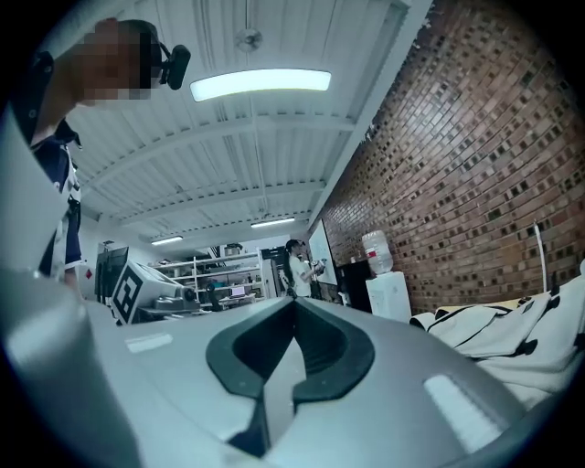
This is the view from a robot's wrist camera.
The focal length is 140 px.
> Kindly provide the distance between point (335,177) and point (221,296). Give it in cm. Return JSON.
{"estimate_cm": 396.3}
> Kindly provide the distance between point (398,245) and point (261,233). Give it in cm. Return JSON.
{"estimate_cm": 354.1}
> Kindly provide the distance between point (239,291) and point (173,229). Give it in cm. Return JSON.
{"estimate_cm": 272.1}
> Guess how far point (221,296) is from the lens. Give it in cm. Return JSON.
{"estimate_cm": 326.7}
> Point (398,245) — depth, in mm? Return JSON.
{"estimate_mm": 1237}
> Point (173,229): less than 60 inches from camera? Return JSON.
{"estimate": false}
